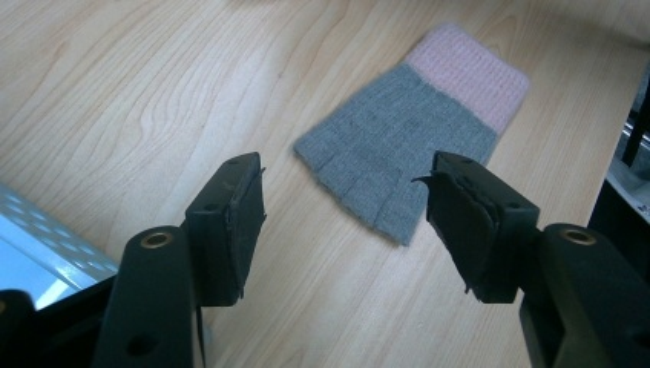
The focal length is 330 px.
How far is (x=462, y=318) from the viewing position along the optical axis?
20.1cm

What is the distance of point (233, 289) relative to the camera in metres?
0.083

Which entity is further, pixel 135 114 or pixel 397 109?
pixel 397 109

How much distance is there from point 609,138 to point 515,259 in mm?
254

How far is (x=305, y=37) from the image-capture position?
23.8cm

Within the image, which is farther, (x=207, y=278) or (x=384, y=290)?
(x=384, y=290)

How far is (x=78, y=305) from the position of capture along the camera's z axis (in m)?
0.065

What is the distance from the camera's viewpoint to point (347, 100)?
229 mm

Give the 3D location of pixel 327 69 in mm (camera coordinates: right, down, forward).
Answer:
(1, -80, 234)

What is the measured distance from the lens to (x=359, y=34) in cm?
24.6

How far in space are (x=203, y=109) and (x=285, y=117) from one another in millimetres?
53

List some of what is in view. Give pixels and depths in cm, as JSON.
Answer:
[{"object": "glove", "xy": [399, 146], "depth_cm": 22.2}]

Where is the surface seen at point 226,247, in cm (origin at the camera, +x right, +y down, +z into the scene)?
(-2.4, 1.5, 7.9)

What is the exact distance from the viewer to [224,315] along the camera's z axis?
0.597ft

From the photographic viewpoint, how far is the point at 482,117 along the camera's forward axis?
24.2cm

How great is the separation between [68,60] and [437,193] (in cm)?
23.7

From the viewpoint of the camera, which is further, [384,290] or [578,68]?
[578,68]

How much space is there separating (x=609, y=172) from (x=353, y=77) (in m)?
0.207
